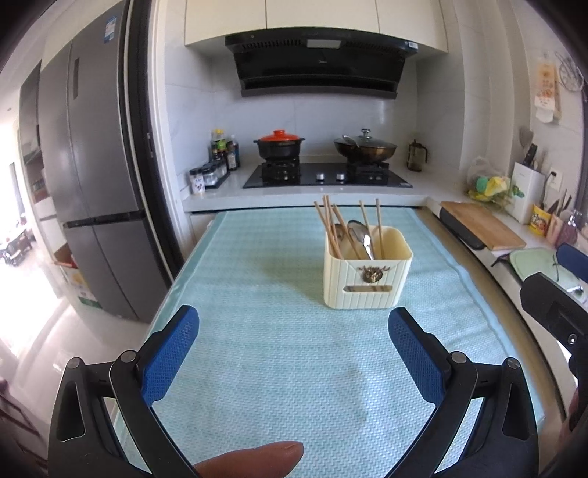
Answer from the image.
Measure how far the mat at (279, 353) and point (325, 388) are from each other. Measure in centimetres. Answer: ~10.1 cm
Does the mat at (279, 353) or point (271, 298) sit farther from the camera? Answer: point (271, 298)
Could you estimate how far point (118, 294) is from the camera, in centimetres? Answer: ~110.5 cm
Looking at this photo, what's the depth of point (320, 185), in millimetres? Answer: ~911 mm
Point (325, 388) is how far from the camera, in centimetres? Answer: ~29.7 cm
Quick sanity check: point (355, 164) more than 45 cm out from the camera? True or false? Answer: true
